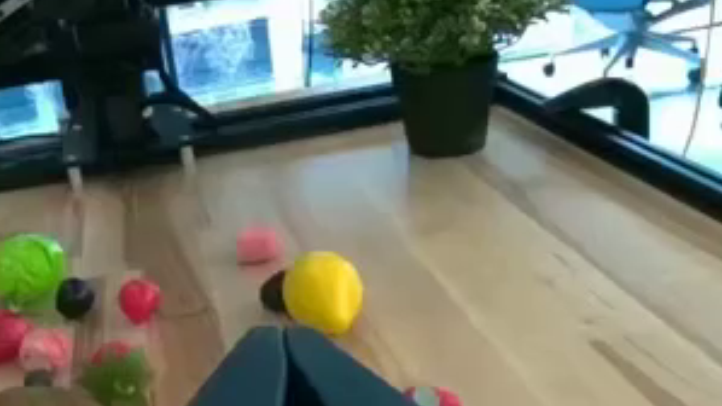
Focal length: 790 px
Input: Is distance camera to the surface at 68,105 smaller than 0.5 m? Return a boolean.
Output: false
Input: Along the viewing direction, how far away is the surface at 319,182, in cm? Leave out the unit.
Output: 64.8
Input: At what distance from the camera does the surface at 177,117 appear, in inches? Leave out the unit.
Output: 29.3
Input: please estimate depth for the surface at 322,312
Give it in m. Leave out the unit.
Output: 0.425
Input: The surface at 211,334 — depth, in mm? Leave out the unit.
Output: 439
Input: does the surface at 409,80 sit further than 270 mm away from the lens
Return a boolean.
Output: true
